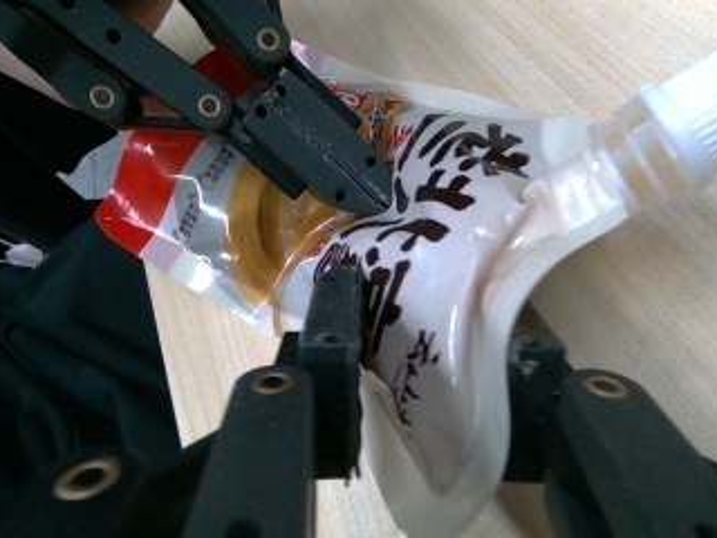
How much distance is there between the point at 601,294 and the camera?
104mm

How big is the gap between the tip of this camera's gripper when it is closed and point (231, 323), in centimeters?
6.7

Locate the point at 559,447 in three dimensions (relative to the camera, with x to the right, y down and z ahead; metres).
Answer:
(0.028, 0.025, 0.068)

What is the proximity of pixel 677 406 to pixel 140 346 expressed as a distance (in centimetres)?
22.3

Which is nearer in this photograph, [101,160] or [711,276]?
[711,276]

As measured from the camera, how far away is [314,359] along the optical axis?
0.067 metres

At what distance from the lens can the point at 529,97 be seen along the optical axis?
0.130 meters

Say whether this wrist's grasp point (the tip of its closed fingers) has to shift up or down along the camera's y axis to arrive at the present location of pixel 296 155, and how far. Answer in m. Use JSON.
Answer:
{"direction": "up", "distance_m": 0.033}

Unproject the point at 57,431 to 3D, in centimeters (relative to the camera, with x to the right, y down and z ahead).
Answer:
(-14.2, 7.7, 22.9)

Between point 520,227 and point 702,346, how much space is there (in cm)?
4.4

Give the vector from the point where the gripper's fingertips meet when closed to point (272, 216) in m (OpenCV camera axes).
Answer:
(-0.034, -0.021, 0.026)

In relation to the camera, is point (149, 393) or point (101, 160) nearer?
point (149, 393)

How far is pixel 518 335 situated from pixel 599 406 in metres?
0.014

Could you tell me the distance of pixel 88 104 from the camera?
106 millimetres

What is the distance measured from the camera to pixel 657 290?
99 millimetres

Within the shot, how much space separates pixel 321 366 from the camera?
2.63 inches

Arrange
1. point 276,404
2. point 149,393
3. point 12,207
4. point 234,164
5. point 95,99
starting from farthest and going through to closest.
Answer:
point 12,207 > point 149,393 > point 234,164 > point 95,99 > point 276,404

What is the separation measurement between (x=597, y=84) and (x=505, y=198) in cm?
5.7

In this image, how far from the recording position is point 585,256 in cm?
10.9

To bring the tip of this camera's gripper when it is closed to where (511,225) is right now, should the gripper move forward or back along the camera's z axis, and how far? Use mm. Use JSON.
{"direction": "back", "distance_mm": 26}

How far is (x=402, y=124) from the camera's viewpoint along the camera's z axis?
0.413 feet

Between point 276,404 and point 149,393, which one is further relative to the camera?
point 149,393

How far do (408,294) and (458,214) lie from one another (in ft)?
0.082

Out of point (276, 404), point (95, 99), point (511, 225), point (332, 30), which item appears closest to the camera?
point (276, 404)

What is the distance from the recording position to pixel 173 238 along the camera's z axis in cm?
14.3

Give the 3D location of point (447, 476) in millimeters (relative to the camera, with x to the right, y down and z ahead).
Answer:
(13, 31, 71)
